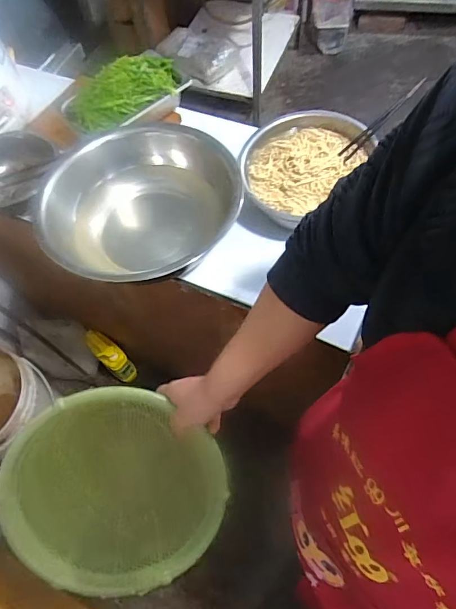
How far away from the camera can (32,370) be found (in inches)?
52.19

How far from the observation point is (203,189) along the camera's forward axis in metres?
0.87

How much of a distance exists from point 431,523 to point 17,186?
884 millimetres

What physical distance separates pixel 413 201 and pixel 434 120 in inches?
1.87

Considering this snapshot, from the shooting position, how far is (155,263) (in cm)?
78.4

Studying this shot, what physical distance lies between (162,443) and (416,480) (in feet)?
1.55

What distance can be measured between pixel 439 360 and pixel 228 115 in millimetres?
2037

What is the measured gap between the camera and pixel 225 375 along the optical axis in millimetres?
556

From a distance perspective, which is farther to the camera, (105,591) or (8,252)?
(8,252)

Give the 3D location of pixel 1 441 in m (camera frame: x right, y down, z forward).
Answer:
(-0.592, 0.358, 1.164)

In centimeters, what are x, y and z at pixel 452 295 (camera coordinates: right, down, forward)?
(13.7, -0.5, 27.3)

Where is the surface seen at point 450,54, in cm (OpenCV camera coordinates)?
(112.6, -126.6, 226.1)

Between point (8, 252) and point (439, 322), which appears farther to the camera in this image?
point (8, 252)

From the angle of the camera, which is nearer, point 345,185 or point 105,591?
point 345,185

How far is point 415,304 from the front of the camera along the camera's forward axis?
303 millimetres

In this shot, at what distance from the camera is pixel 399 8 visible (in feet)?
7.65

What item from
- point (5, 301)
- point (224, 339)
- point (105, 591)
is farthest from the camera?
point (5, 301)

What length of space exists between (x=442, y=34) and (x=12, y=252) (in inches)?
91.15

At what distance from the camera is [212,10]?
232.1 cm

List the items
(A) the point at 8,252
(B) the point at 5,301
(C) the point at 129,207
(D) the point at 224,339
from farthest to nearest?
(B) the point at 5,301
(A) the point at 8,252
(D) the point at 224,339
(C) the point at 129,207

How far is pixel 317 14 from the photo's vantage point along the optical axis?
2.46m

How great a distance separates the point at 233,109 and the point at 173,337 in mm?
1369

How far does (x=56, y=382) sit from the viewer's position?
61.22 inches
